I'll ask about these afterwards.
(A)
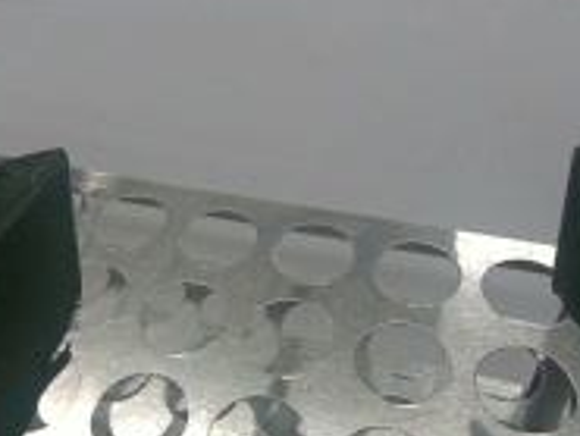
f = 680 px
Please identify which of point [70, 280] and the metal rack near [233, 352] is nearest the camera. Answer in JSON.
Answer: {"result": "point [70, 280]"}
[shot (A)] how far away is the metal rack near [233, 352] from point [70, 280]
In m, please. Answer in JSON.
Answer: {"result_m": 0.050}
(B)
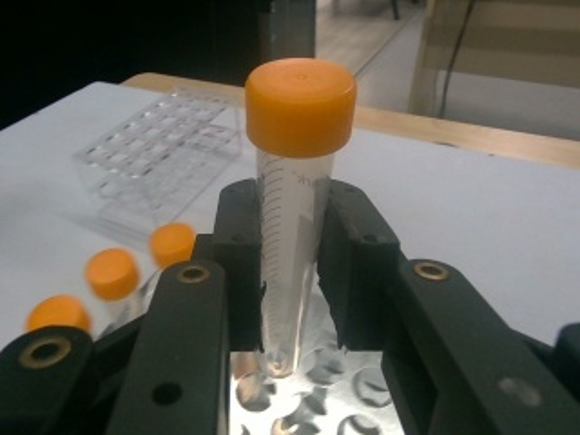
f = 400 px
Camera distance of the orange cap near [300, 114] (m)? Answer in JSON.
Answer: {"result_m": 0.059}
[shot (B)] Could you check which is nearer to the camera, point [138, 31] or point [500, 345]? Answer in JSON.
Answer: {"result": "point [500, 345]"}
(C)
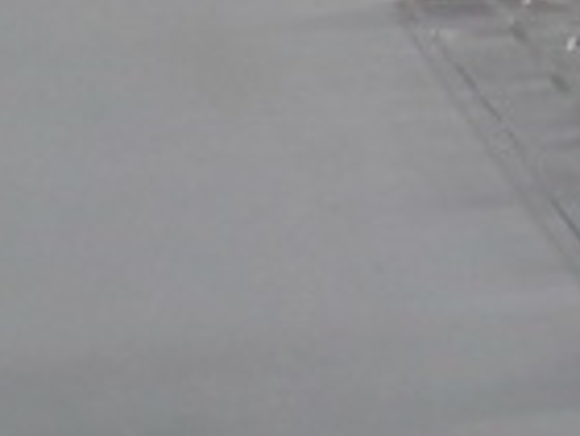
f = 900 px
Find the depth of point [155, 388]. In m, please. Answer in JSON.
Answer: {"result_m": 0.187}
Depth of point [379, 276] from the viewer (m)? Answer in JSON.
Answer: {"result_m": 0.222}
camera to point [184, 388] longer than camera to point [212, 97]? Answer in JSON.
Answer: {"result": false}
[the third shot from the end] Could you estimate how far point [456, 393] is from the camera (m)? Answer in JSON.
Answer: {"result_m": 0.131}
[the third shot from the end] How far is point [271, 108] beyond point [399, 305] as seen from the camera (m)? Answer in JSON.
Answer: {"result_m": 0.167}
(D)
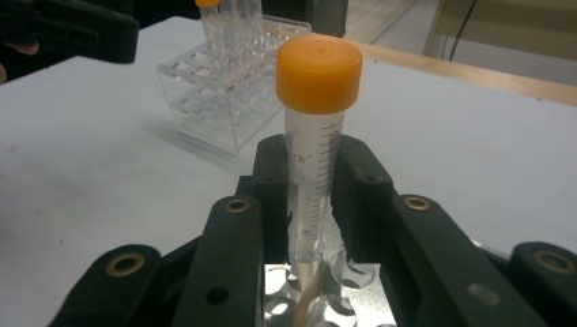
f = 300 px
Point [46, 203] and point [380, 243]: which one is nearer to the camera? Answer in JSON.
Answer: {"result": "point [380, 243]"}
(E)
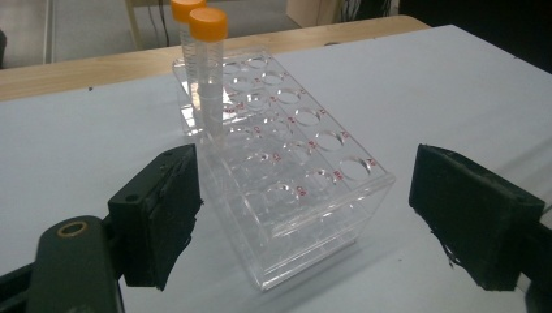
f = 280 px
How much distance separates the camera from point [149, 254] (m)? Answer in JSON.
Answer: {"result_m": 0.067}
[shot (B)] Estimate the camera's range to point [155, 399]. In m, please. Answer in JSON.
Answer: {"result_m": 0.048}
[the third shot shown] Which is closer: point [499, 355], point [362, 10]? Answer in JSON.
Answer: {"result": "point [499, 355]"}
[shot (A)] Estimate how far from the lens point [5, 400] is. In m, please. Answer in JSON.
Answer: {"result_m": 0.077}
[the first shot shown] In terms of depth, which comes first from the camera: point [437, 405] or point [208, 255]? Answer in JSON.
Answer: {"result": "point [437, 405]"}
